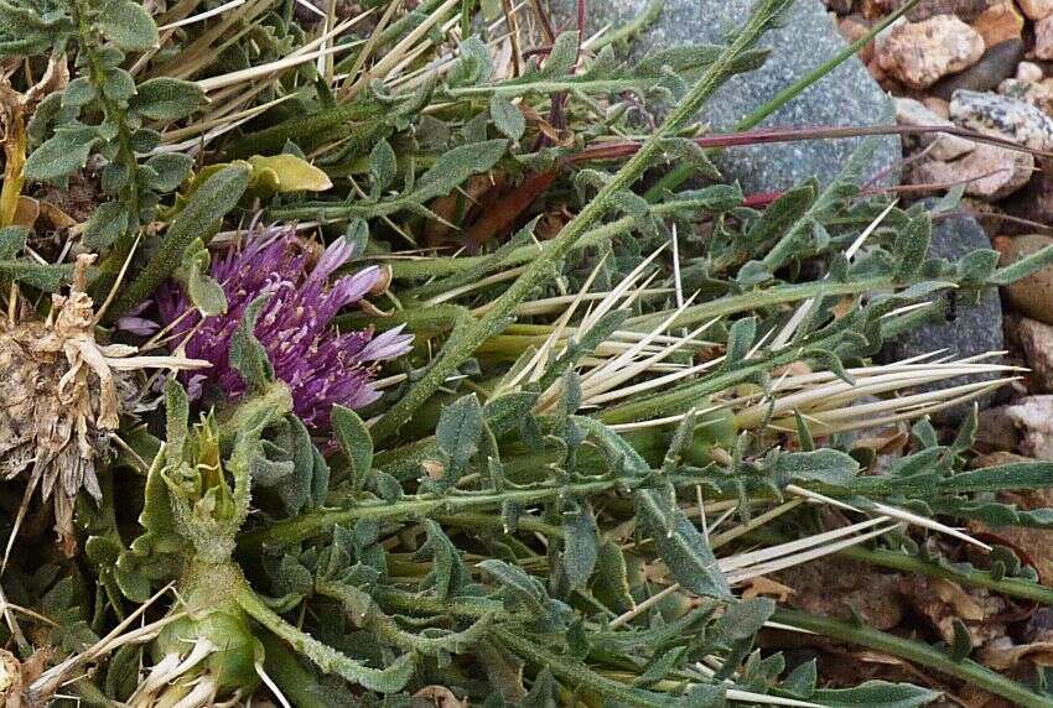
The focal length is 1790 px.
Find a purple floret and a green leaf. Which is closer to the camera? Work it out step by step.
Purple floret: at (288, 326), depth ≈ 19.6 cm
Green leaf: at (327, 652), depth ≈ 17.5 cm
Comparison: 17.5 < 19.6
Closer: green leaf
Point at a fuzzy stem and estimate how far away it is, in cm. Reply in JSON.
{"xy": [429, 506], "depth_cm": 18.5}
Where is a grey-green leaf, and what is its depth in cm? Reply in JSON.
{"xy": [353, 443], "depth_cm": 18.9}
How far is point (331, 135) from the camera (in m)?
0.223
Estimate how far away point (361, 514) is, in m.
0.189
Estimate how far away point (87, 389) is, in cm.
17.9
